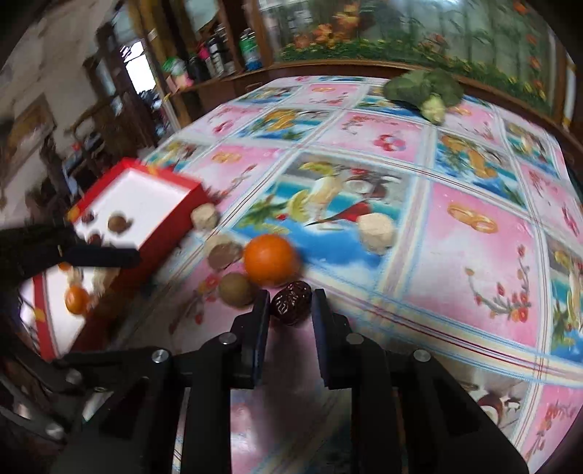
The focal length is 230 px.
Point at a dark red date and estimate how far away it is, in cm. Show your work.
Position in the image: (292, 303)
Endpoints: (277, 319), (310, 286)
Apparent span = sqrt((310 - 277)^2 + (319 - 286)^2) = 47 px
Real span ≈ 2.7 cm
Distance from the camera = focal length * real span / apparent span = 230 * 2.7 / 47 = 13.2 cm
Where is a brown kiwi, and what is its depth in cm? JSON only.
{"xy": [238, 289], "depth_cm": 12.9}
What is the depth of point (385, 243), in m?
0.137
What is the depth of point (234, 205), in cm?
20.8
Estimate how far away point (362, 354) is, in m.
0.069
